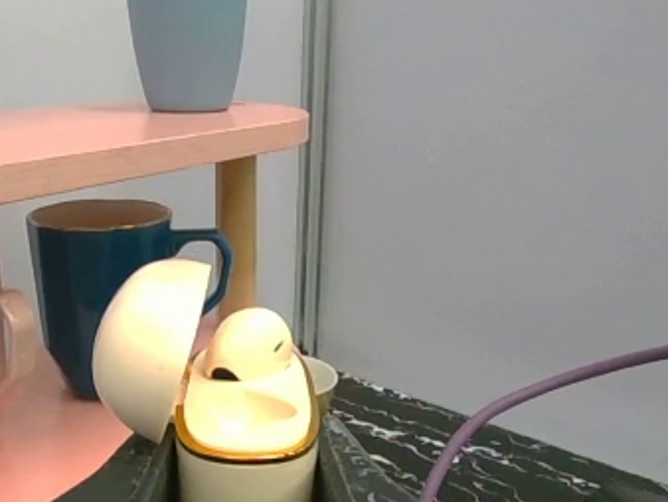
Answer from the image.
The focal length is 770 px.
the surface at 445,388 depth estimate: 39 inches.
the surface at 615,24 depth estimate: 31 inches.
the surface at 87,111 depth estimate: 19 inches.
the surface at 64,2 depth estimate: 28 inches.
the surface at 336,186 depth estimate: 41 inches.
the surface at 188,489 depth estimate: 4 inches.
